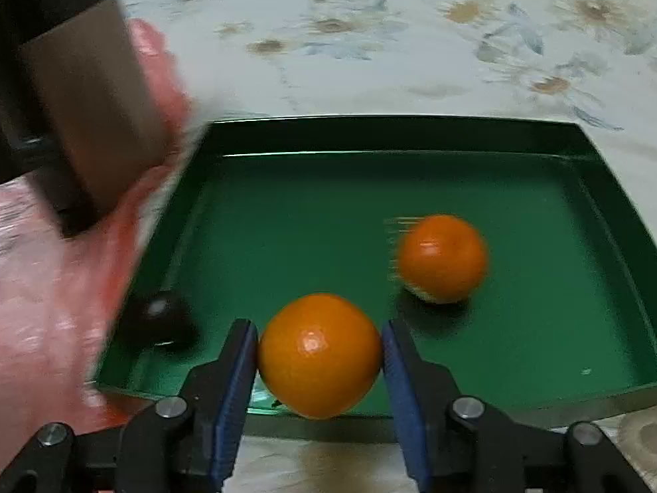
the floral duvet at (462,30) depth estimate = 461 millimetres
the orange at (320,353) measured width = 35 millimetres
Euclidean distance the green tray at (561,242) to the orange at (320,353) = 204 millimetres
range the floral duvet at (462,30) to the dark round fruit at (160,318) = 479 millimetres
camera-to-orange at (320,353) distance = 105 millimetres
